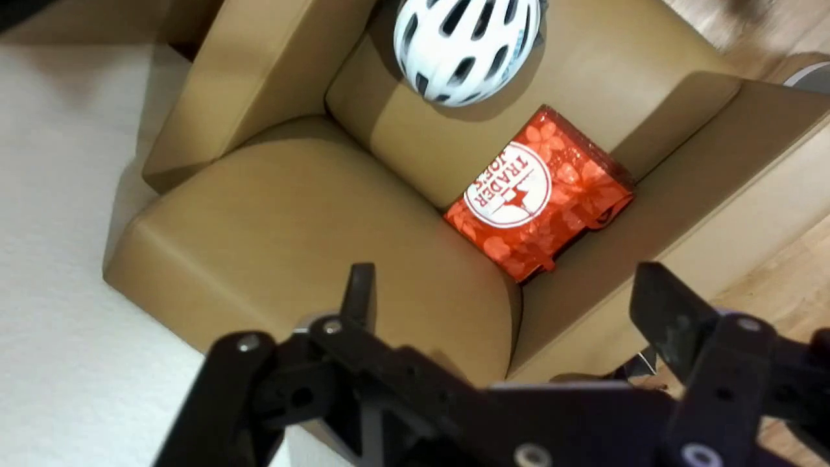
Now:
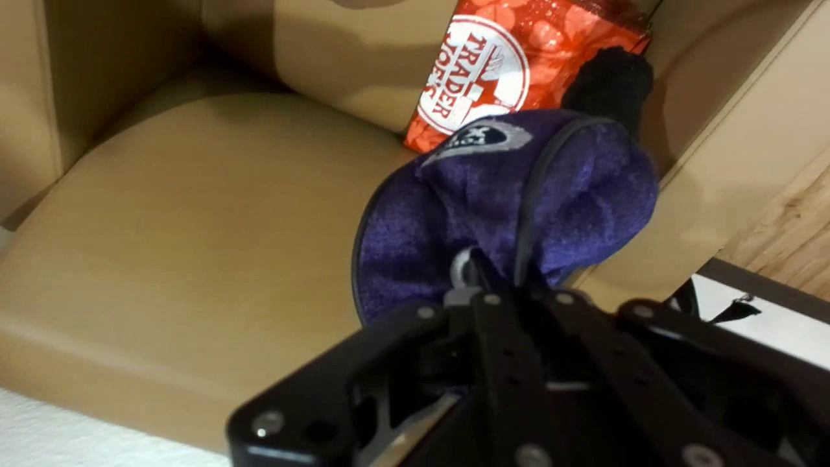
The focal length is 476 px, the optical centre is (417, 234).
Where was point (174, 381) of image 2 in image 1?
[260, 321]
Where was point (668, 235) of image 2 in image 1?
[623, 322]
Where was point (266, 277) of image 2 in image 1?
[339, 272]
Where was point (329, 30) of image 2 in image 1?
[420, 124]
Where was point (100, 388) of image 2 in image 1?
[200, 313]
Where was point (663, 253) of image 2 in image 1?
[617, 335]
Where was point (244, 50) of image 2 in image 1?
[353, 117]
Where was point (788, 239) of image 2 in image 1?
hidden
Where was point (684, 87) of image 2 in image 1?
[651, 228]
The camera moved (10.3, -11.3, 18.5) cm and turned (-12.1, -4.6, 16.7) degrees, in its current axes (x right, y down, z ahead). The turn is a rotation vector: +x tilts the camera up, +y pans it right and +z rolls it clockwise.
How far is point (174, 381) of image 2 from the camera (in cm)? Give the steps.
In image 1: (260, 321)
Lens distortion: small
Corrected for the turn = (260, 321) rotated by (12.1, 4.6, -16.7) degrees = (320, 254)
Disparity in x = 320 - 174 = 146 px
Pixels from centre = 320 - 417 = -97 px
Depth = (focal length * move right - pixels from centre * move ahead) / disparity = (476 * 10.3 - (-97) * 18.5) / 146 = (4902.8 - (-1794.5)) / 146 = 6697.3 / 146 = 45.9 cm
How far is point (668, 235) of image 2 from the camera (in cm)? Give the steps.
In image 1: (623, 322)
Lens distortion: small
Corrected for the turn = (623, 322) rotated by (12.1, 4.6, -16.7) degrees = (672, 153)
Disparity in y = 153 - 235 = -82 px
Pixels from centre = 153 - 234 = -81 px
Depth = (focal length * move down - pixels from centre * move ahead) / disparity = (476 * (-11.3) - (-81) * 18.5) / (-82) = (-5378.8 - (-1498.5)) / (-82) = -3880.3 / (-82) = 47.3 cm
